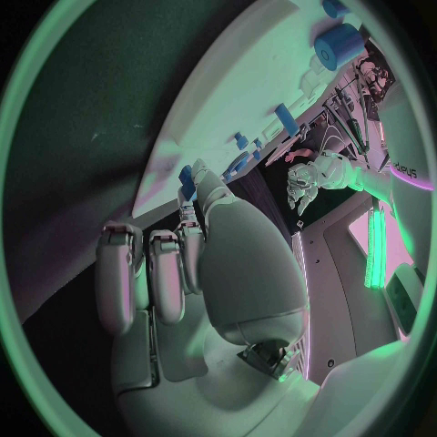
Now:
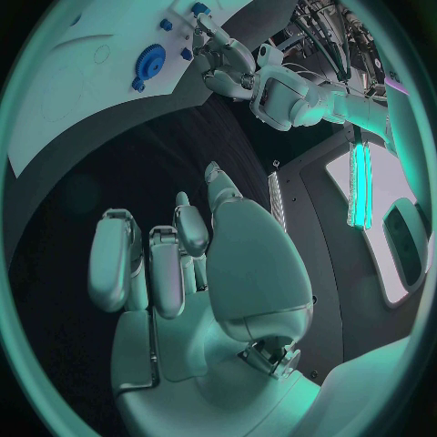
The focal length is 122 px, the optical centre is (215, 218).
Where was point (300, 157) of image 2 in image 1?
[324, 217]
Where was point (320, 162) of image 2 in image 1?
[343, 222]
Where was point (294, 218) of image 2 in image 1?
[316, 280]
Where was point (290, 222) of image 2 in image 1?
[313, 284]
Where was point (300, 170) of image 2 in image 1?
[324, 231]
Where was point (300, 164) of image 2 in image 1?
[324, 225]
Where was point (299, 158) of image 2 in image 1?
[323, 219]
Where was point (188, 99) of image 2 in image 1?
[239, 174]
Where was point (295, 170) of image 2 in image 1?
[319, 231]
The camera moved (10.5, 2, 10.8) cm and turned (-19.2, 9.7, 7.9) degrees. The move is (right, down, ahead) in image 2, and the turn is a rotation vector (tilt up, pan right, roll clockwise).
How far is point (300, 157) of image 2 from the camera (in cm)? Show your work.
In image 1: (324, 217)
Lens distortion: too large to triangulate
Estimated depth: about 245.8 cm
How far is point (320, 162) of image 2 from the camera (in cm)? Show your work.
In image 1: (343, 222)
Lens distortion: too large to triangulate
Estimated depth: about 192.4 cm
